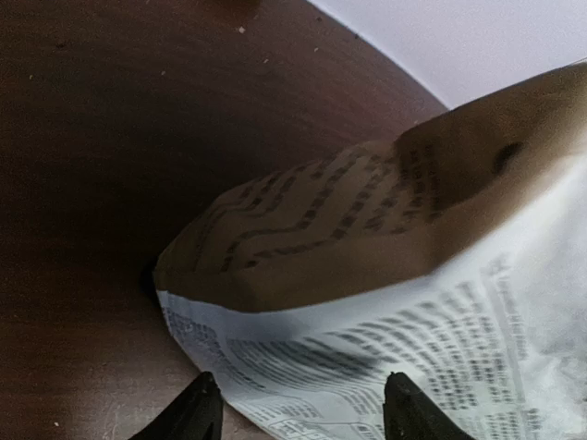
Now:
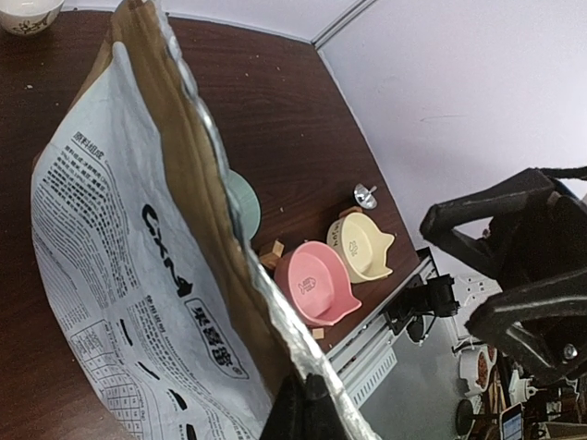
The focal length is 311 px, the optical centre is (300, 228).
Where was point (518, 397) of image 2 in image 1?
out of view
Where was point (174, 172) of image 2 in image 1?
moved
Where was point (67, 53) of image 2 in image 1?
[276, 20]
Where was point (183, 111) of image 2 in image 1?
moved
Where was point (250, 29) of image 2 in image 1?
[414, 80]
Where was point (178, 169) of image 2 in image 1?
moved
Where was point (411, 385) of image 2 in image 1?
out of view
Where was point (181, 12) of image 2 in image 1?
[366, 38]
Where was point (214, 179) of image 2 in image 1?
moved
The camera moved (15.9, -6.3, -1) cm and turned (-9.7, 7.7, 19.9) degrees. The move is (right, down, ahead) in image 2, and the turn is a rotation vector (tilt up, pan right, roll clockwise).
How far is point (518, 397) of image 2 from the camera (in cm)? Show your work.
In image 1: out of view, so can't triangulate
Depth by eye ~ 98.2 cm
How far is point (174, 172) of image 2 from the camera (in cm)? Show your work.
In image 1: it moved, so can't triangulate
Depth by eye ~ 10.1 cm
